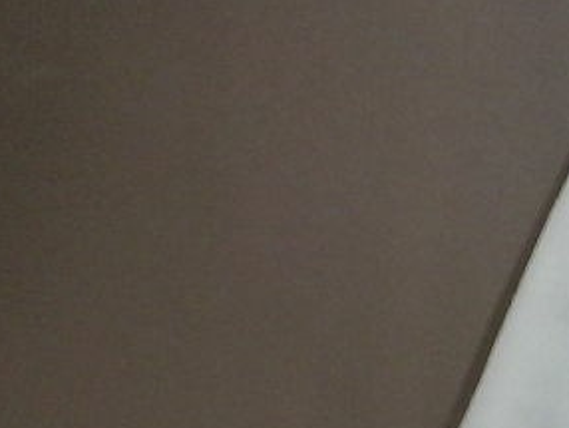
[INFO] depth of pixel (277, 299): 16.7 cm
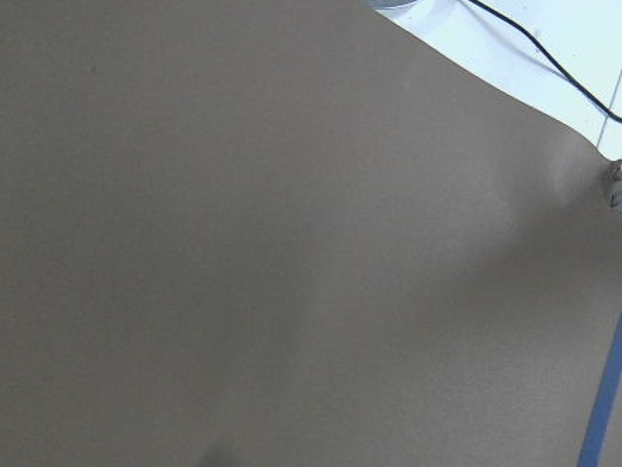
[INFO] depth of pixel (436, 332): 29.1 cm
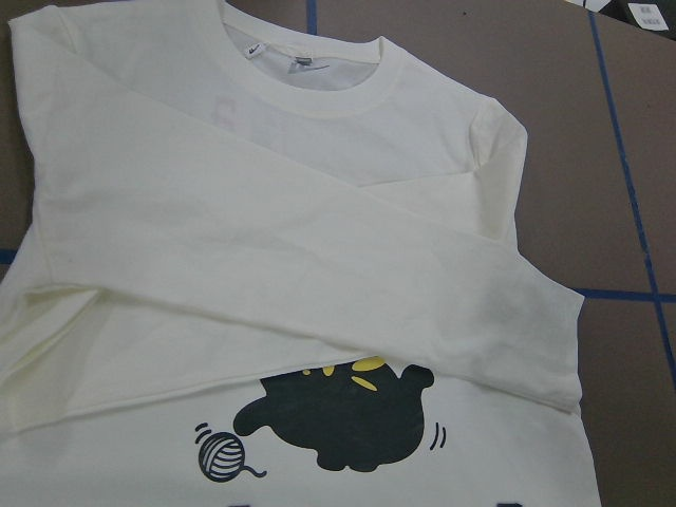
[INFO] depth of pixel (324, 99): 45.0 cm
